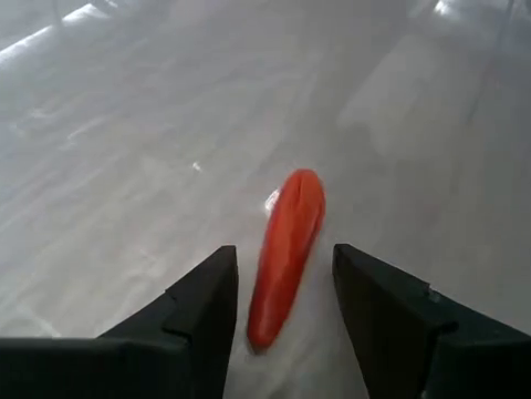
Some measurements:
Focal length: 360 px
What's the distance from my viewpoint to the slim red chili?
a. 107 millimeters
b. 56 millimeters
a.

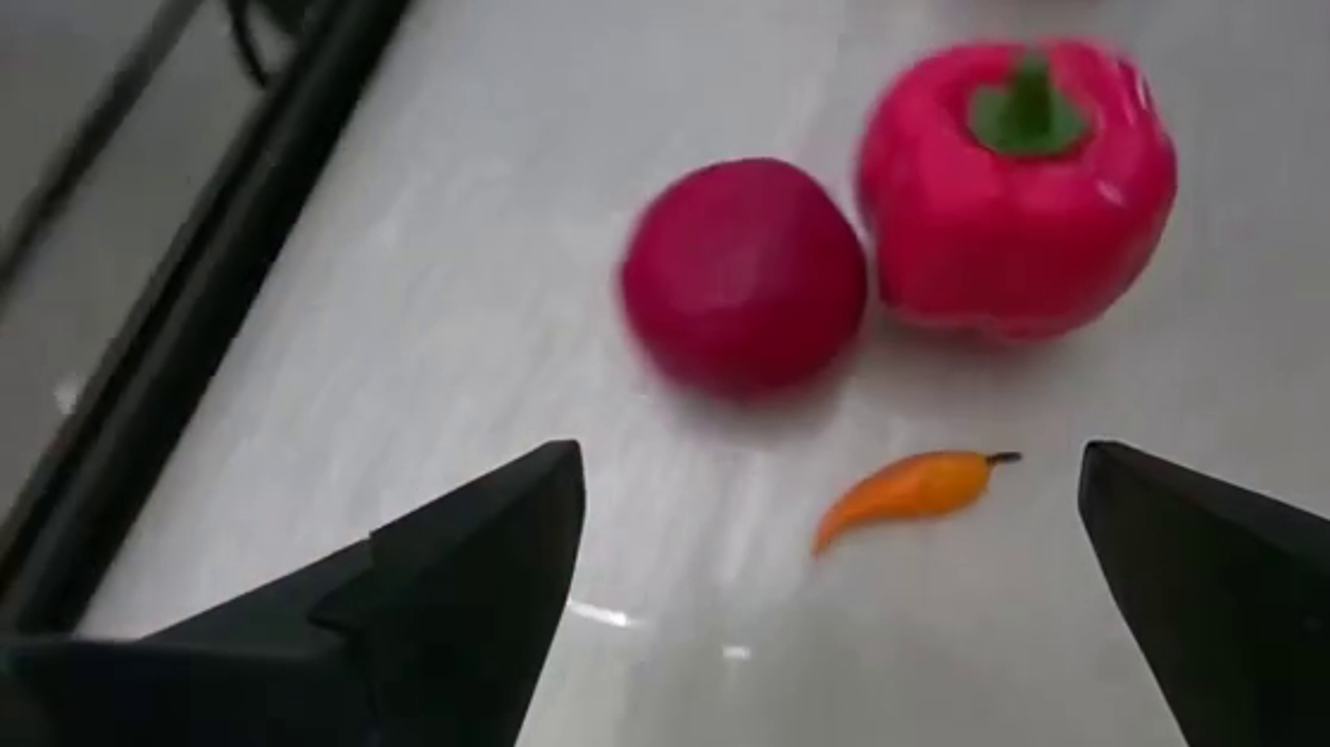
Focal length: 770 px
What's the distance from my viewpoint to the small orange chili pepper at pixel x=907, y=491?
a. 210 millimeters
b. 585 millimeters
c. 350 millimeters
a.

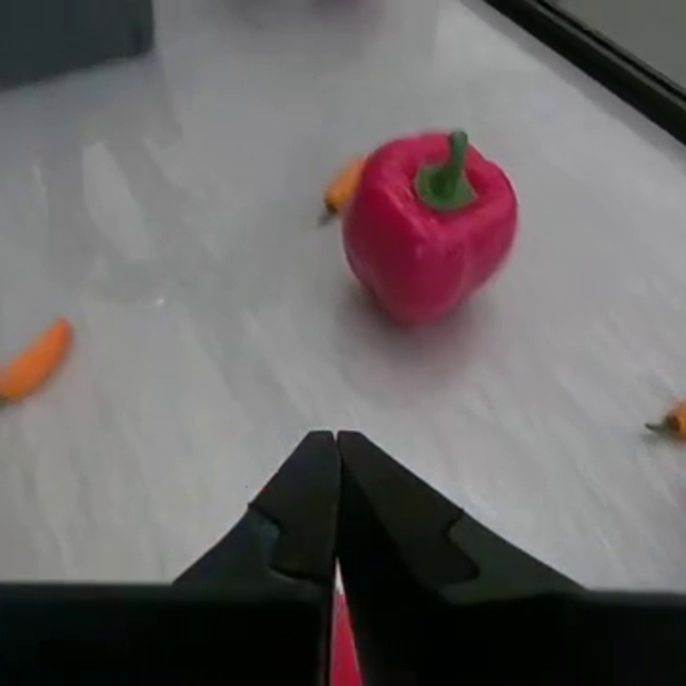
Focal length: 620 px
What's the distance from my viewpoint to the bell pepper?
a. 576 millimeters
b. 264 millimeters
b.

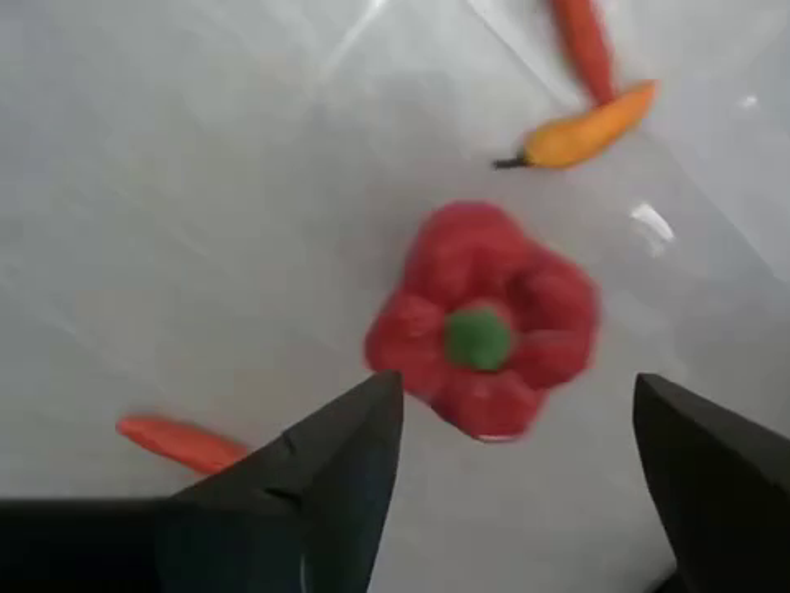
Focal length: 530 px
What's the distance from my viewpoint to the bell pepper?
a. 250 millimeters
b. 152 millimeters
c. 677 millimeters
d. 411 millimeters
b.

